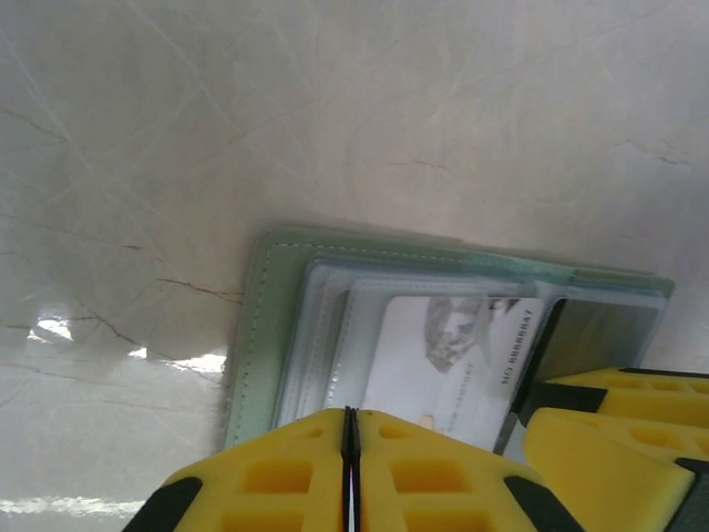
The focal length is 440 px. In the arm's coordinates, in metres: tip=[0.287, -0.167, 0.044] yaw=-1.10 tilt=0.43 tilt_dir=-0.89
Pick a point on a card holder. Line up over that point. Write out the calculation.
Card holder: at (257, 333)
Where the gripper would land: (320, 384)
Gap right in the picture ≈ -0.013 m
Gap up in the picture ≈ 0.014 m
Picture right, in the arm's axes = (cos(yaw), sin(yaw)) = (cos(-1.10), sin(-1.10)) = (0.454, -0.891)
Picture up, in the arm's axes = (-sin(yaw), cos(yaw)) = (0.891, 0.454)
Move = gap right × picture right + gap up × picture up = -0.013 × (0.454, -0.891) + 0.014 × (0.891, 0.454) = (0.007, 0.018) m
Target = tip + move = (0.287, -0.167) + (0.007, 0.018) = (0.294, -0.149) m
Length of the move = √(0.007² + 0.018²) = 0.019 m
Lined up to begin with (within 0.02 m)? 0.019 < 0.02, so yes
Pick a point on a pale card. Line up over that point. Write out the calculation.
Pale card: at (444, 356)
Where the gripper would land: (320, 384)
Gap right in the picture ≈ 0.036 m
Gap up in the picture ≈ 0.000 m
Picture right, in the arm's axes = (cos(yaw), sin(yaw)) = (cos(-1.10), sin(-1.10)) = (0.454, -0.891)
Picture up, in the arm's axes = (-sin(yaw), cos(yaw)) = (0.891, 0.454)
Move = gap right × picture right + gap up × picture up = 0.036 × (0.454, -0.891) + 0.000 × (0.891, 0.454) = (0.016, -0.032) m
Target = tip + move = (0.287, -0.167) + (0.016, -0.032) = (0.303, -0.199) m
Length of the move = √(0.016² + (-0.032)²) = 0.036 m
Lined up to begin with (within 0.02 m)? 0.036 ≥ 0.02, so no
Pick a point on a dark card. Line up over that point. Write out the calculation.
Dark card: at (593, 333)
Where the gripper would land: (320, 384)
Gap right in the picture ≈ 0.095 m
Gap up in the picture ≈ -0.007 m, after correcting for the viewing angle (in raw pixels, the point is above the landing spot)
Picture right, in the arm's axes = (cos(yaw), sin(yaw)) = (cos(-1.10), sin(-1.10)) = (0.454, -0.891)
Picture up, in the arm's axes = (-sin(yaw), cos(yaw)) = (0.891, 0.454)
Move = gap right × picture right + gap up × picture up = 0.095 × (0.454, -0.891) + (-0.007) × (0.891, 0.454) = (0.037, -0.088) m
Target = tip + move = (0.287, -0.167) + (0.037, -0.088) = (0.324, -0.255) m
Length of the move = √(0.037² + (-0.088)²) = 0.095 m
Lined up to begin with (within 0.02 m)? 0.095 ≥ 0.02, so no
